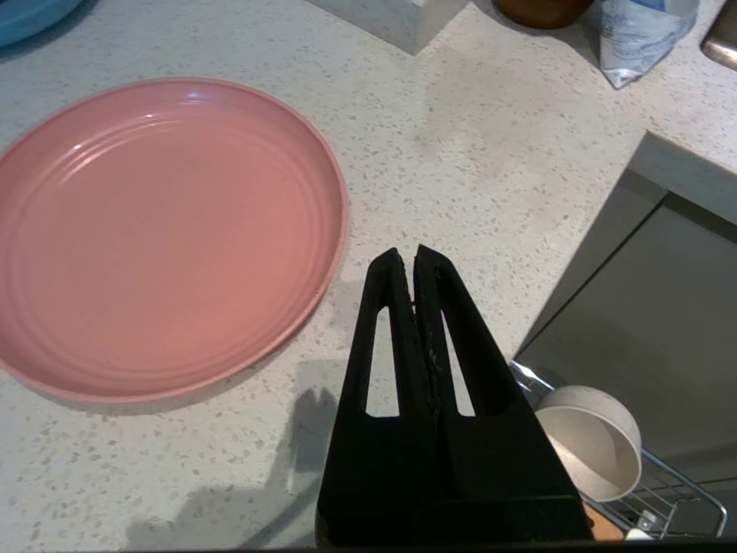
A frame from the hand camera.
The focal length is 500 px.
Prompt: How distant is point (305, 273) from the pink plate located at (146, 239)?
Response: 98 mm.

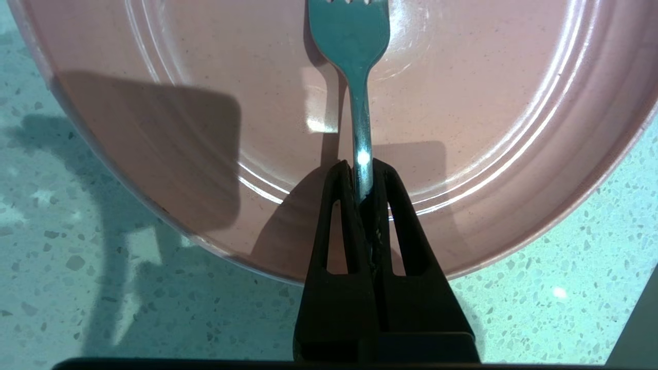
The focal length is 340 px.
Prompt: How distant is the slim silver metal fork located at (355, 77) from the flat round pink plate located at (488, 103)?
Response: 58 mm.

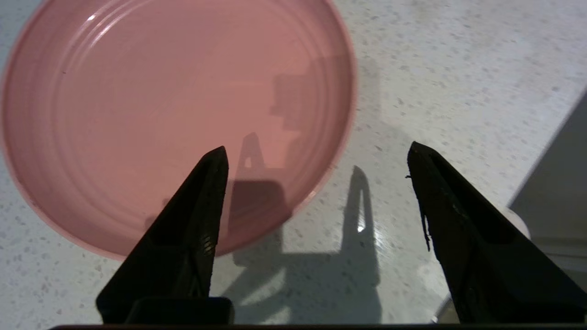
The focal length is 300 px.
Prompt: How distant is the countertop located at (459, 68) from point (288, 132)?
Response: 122 mm.

